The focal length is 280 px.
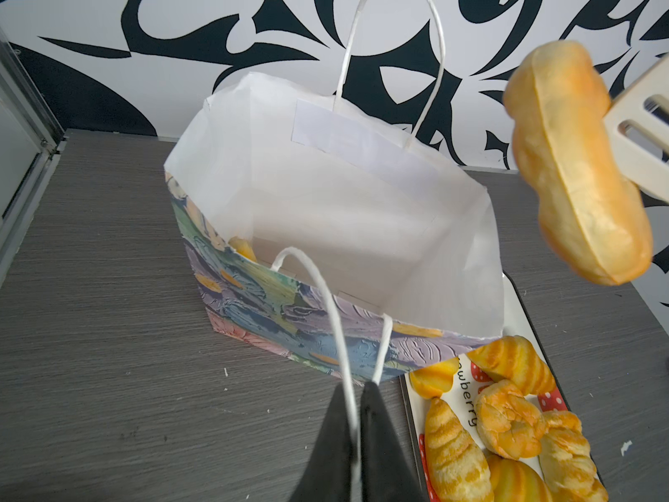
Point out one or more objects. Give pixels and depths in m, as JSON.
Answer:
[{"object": "paper bag", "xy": [255, 295], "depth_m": 0.201}]

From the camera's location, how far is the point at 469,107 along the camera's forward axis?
56.9 centimetres

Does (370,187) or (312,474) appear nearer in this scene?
(312,474)

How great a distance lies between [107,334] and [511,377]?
0.53 m

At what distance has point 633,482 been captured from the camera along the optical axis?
0.39 m

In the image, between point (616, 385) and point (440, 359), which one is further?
point (616, 385)

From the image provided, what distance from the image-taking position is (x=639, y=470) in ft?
1.31

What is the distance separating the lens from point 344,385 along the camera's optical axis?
3.84 inches

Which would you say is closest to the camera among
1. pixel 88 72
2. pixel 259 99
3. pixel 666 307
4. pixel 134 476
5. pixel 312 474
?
pixel 312 474

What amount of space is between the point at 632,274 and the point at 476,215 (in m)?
0.12

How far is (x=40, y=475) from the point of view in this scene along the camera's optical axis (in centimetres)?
28.9

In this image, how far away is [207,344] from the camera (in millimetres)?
368

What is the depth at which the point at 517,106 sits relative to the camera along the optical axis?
0.11 meters

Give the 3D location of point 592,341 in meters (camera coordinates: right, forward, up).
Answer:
(0.484, 0.497, -0.158)

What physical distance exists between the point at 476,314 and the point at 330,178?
0.552 feet

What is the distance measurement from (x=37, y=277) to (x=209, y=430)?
0.900 ft

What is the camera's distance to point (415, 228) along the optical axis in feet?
0.90

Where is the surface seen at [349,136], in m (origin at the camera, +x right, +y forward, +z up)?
(0.014, 0.235, 0.092)
